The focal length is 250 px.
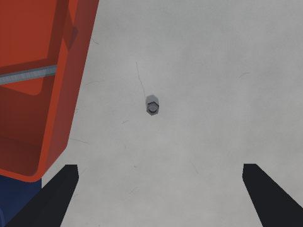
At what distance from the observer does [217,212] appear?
0.238 meters

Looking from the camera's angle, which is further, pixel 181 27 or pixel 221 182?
pixel 221 182

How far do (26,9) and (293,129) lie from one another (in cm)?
23.2

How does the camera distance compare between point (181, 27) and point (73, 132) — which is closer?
point (181, 27)

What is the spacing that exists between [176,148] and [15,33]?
0.160 meters

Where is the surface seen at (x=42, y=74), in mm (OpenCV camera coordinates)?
(-85, -31, 193)

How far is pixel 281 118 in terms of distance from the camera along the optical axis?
0.208m

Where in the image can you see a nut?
(149,111)

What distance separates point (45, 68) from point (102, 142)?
7.7cm

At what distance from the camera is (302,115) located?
0.676 ft

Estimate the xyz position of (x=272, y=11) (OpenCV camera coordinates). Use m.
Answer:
(0.089, -0.075, 0.184)

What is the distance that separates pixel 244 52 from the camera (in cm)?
19.3

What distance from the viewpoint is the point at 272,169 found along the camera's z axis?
0.728ft

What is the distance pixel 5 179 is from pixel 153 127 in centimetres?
12.2

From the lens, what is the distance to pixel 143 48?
0.638 feet

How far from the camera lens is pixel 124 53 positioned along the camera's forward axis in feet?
0.643

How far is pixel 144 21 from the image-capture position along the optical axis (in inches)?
7.41

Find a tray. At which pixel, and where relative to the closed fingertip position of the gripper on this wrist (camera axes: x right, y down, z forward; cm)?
(18,108), offset (-11.6, -3.2, 8.7)
